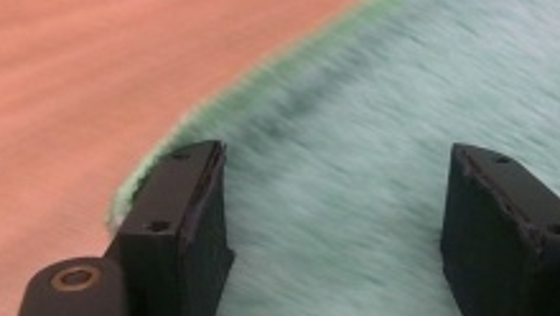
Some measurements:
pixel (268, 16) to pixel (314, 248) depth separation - 4 cm
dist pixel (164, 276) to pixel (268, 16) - 8 cm
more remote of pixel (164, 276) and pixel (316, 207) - Pixel (316, 207)
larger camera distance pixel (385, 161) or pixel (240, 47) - Pixel (240, 47)
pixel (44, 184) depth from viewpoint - 12 cm
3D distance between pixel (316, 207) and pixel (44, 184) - 6 cm
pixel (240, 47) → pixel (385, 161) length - 5 cm
